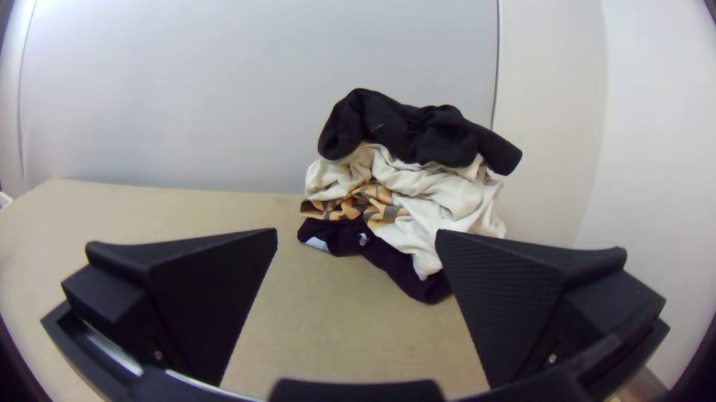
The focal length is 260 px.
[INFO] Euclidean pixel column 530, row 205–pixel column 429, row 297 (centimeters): 83.7
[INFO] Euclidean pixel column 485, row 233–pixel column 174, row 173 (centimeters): 66.7
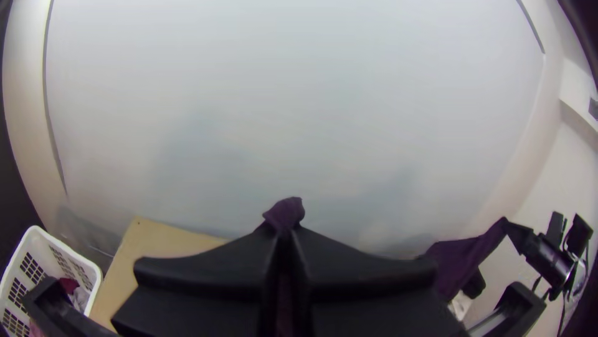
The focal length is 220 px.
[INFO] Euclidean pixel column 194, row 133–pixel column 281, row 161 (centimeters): 21.7
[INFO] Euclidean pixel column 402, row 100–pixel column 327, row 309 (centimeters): 53.2
